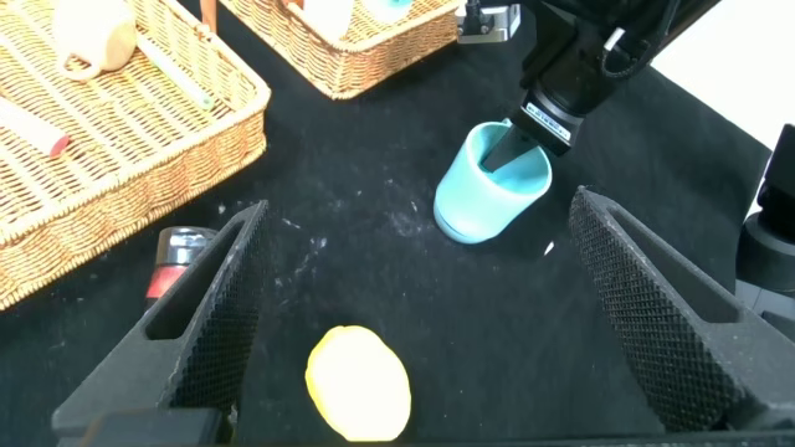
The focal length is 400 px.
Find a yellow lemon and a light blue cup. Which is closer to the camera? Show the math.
Yellow lemon: at (358, 381), depth ≈ 25.2 cm
Light blue cup: at (490, 186), depth ≈ 31.6 cm
Compare the depths: 25.2 < 31.6
Answer: yellow lemon
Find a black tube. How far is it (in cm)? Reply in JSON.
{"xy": [174, 248], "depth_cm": 26.8}
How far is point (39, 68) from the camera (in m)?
0.36
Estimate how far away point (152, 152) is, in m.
0.35
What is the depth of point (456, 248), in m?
0.39
